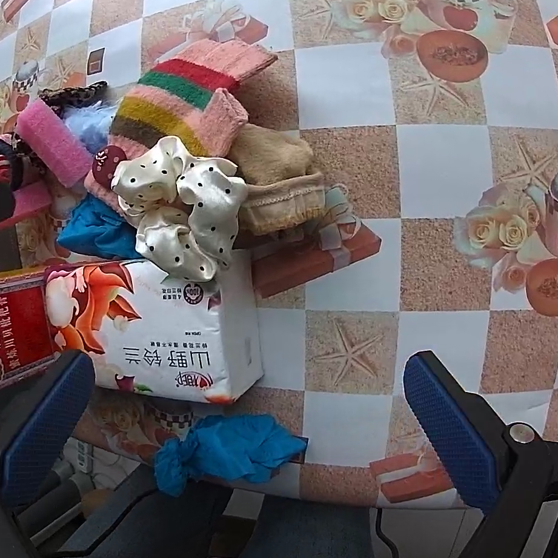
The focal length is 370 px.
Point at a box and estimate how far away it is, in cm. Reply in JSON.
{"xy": [157, 334], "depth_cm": 22.4}
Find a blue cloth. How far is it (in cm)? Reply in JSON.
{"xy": [224, 446], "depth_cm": 22.0}
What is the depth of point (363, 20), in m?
0.225
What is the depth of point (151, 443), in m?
0.309
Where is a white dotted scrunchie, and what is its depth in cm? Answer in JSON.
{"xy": [187, 244], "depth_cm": 19.8}
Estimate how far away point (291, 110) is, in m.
0.250
